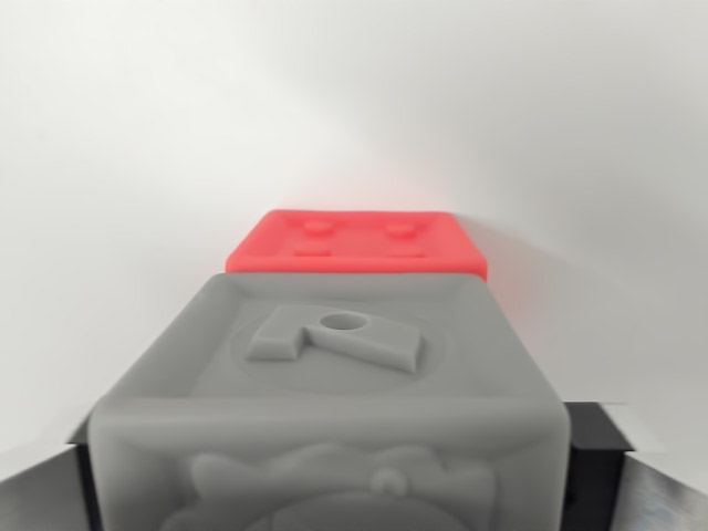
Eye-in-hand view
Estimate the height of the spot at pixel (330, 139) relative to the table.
Approximately 0.0 inches.

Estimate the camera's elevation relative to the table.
Approximately 6.4 inches.

